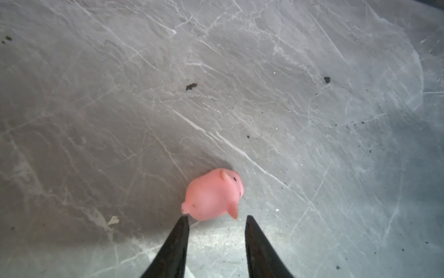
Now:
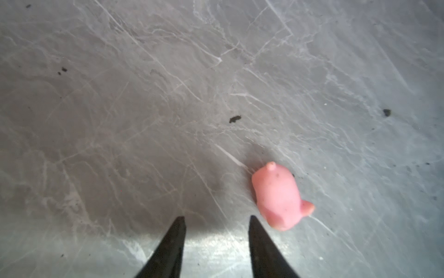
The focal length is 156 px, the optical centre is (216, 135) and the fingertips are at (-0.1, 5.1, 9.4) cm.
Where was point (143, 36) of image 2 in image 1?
[96, 7]
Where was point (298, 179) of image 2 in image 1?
[253, 140]
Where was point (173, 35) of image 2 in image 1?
[126, 7]
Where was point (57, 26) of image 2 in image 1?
out of view
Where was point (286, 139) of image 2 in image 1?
[241, 104]
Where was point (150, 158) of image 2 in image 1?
[107, 125]
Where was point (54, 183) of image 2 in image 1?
[2, 154]
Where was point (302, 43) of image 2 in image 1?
[250, 18]
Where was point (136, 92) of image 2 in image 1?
[89, 62]
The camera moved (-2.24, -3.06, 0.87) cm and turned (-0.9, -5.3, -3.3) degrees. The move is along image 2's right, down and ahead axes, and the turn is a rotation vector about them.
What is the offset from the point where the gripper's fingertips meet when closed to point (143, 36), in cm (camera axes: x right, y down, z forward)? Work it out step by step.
Match in image 1: (96, 7)
Lens distortion: small
Corrected for the turn = (96, 7) rotated by (0.9, 5.3, 3.3) degrees = (123, 5)
Disparity in y = 5 - 36 = -31 px
Pixels from centre = 5 - 135 = -130 px
Depth = (focal length * move down - pixels from centre * move ahead) / disparity = (156 * (-3.06) - (-130) * 0.87) / (-31) = (-477.36 - (-113.1)) / (-31) = -364.26 / (-31) = 11.8 cm
Right of the camera ~ -5.5 cm
Down from the camera ~ -7.1 cm
From the fingertips = (right, down, depth) - fingertips = (-5.5, -7.1, 11.8) - (-0.1, 5.1, 9.4) = (-5.4, -12.2, 2.4) cm
Between the fingers? no
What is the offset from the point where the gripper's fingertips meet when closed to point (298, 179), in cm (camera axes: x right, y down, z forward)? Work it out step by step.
Match in image 1: (253, 140)
Lens distortion: small
Corrected for the turn = (253, 140) rotated by (0.9, 5.3, 3.3) degrees = (268, 140)
Disparity in y = 140 - 179 = -39 px
Pixels from centre = 140 - 135 = 5 px
Depth = (focal length * move down - pixels from centre * move ahead) / disparity = (156 * (-3.06) - 5 * 0.87) / (-39) = (-477.36 - 4.35) / (-39) = -481.71 / (-39) = 12.4 cm
Right of the camera ~ 6.6 cm
Down from the camera ~ 3.2 cm
From the fingertips = (right, down, depth) - fingertips = (6.6, 3.2, 12.4) - (-0.1, 5.1, 9.4) = (6.7, -1.9, 3.0) cm
Between the fingers? no
